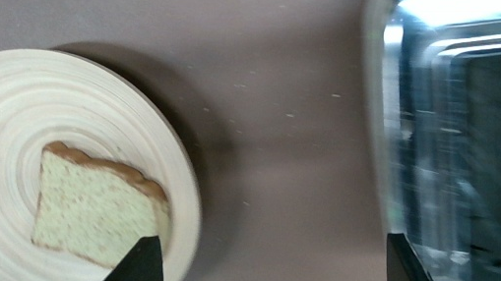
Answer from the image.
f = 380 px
The way the plate at pixel (44, 96) must go, vertically in the frame, to land at the bread is down.
Horizontal side of the plate at pixel (44, 96) where the fingertips appear: right
Best lateral move for the gripper to clear the bread: right.
